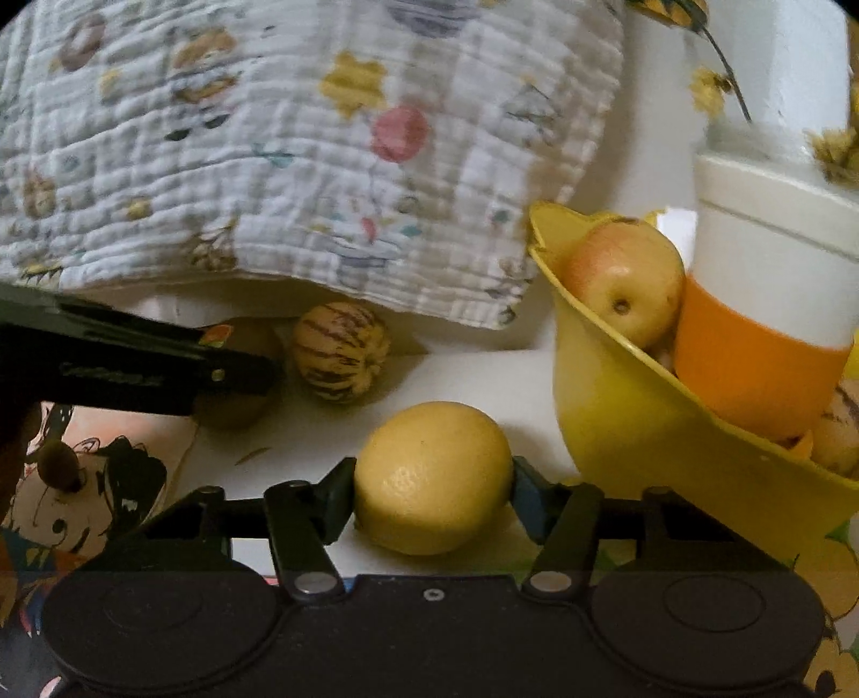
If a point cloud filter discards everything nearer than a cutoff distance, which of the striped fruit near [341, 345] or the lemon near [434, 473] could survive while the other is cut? the striped fruit
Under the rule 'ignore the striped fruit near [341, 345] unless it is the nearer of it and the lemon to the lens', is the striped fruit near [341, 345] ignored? yes
